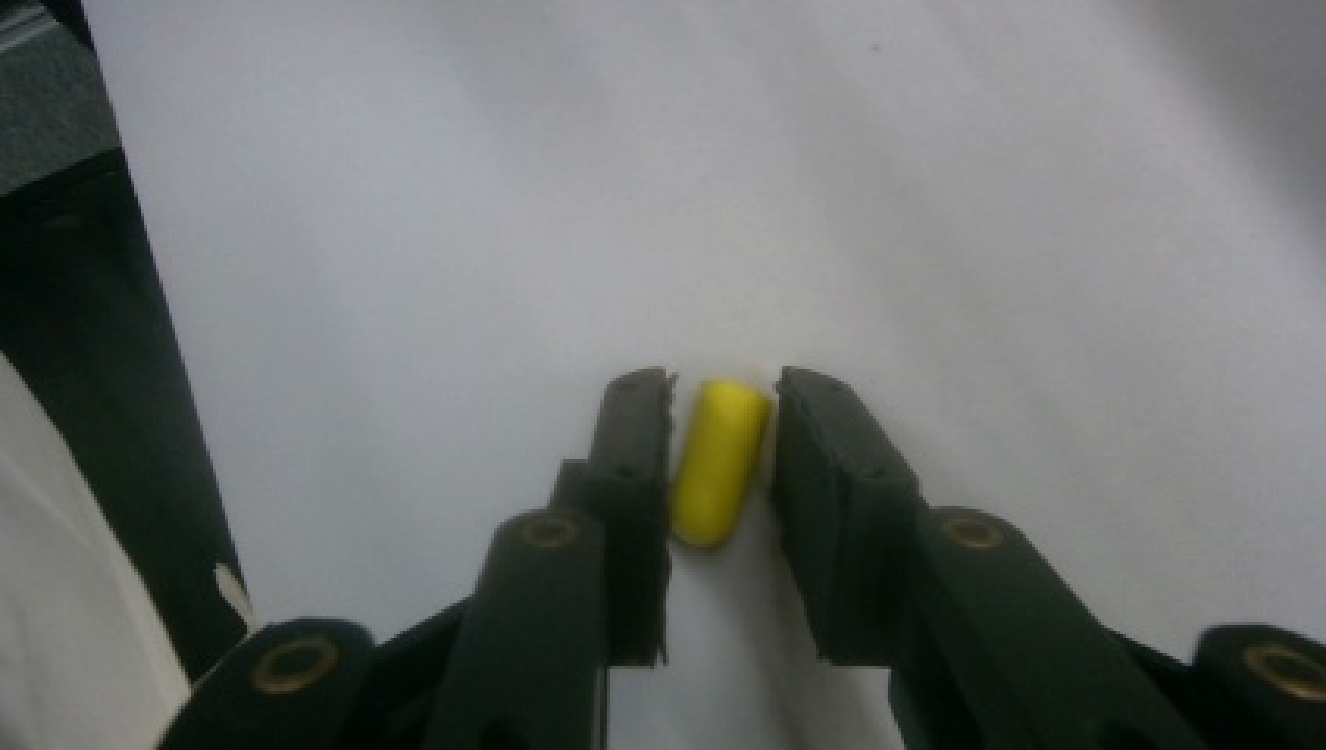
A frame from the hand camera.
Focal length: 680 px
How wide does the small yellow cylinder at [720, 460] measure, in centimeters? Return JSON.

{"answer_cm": 1}

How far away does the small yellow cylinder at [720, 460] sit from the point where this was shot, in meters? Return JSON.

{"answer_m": 0.10}

